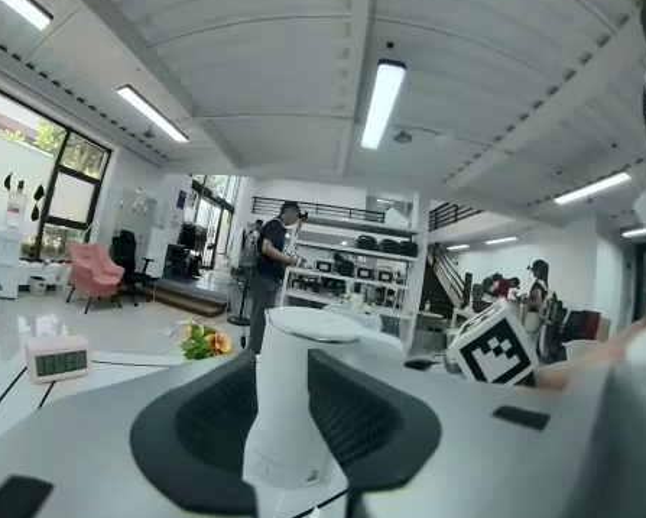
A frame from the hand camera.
**Question:** Please determine how far apart the spot at (114,342) and the spot at (323,93) are. (Unit: m)
**Answer:** ~3.30 metres

**Question:** What's farther from the viewpoint: the spot at (401,175) or the spot at (172,324)?
**Answer:** the spot at (401,175)

**Question:** What is the distance between the camera and the spot at (323,93)? (Unit: m)
**Answer:** ~1.93 metres

**Question:** Let me check the distance from the spot at (172,324) to the spot at (331,165). (Unit: m)
**Answer:** ~3.47 metres

**Question:** So which is further, the spot at (114,342) or the spot at (331,165)?
**Answer:** the spot at (331,165)

**Question:** What's the z-distance of the spot at (220,129) from the camera? (Unit: m)
**Answer:** ~2.65 metres

